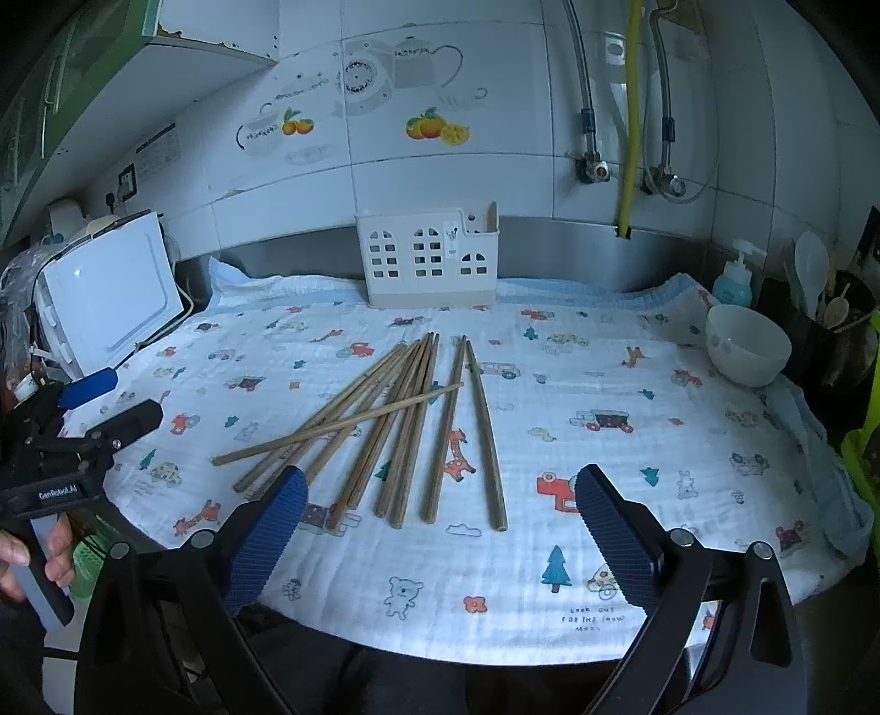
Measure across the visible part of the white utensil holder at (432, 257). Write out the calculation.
True span ≈ 18.7 cm
Edges: (363, 267), (497, 252)
Apparent span = √((497 − 363)² + (267 − 252)²) = 135 px
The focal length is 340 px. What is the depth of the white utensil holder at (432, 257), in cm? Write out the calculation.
Depth = focal length × true span / apparent span = 340 × 18.7 / 135 = 47.1 cm
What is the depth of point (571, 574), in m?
0.165
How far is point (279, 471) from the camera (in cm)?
24.5
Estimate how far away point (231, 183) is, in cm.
49.4
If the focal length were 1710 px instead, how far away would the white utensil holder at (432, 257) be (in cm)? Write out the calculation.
Depth = focal length × true span / apparent span = 1710 × 18.7 / 135 = 236.9 cm
